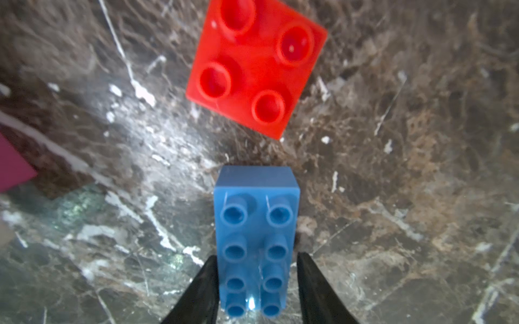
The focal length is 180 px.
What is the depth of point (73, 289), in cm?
10.7
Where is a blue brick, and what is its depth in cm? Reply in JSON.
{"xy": [256, 192], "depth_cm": 6.7}
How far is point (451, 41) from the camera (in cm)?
6.9
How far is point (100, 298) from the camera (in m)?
0.111
